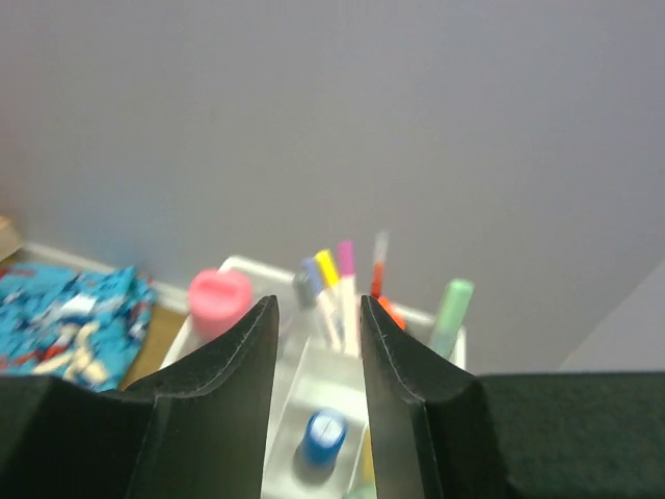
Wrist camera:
Operator: Which one is more in the foreground, pixel <251, 188> or pixel <428, 47>?
Robot: Should be pixel <428, 47>.
Operator: If I drew a straight line from pixel <251, 188> to pixel <428, 47>, how long would it be (centimeters)?
Robot: Estimated: 26.9 cm.
Operator: How far does pixel <293, 234> lie from the point of view of this shot (centimeters)?
Robot: About 55.7 cm from the camera.
Operator: Give the depth of pixel <35, 300> relative to the camera. Report lengths in centimeters.
Robot: Depth: 60.9 cm.
Operator: Relative to the camera, is pixel <67, 206> farther off than pixel <432, 17>? Yes or no?
Robot: yes
